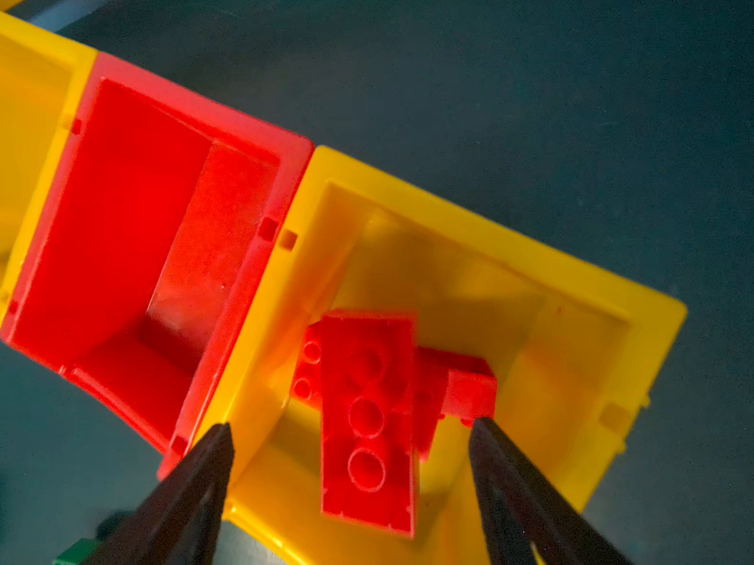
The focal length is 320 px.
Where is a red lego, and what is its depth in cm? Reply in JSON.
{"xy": [367, 342], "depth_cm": 11.1}
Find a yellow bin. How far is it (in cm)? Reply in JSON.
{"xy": [9, 73], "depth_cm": 20.1}
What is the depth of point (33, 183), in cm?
23.4
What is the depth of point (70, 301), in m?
0.175
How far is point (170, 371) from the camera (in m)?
0.212
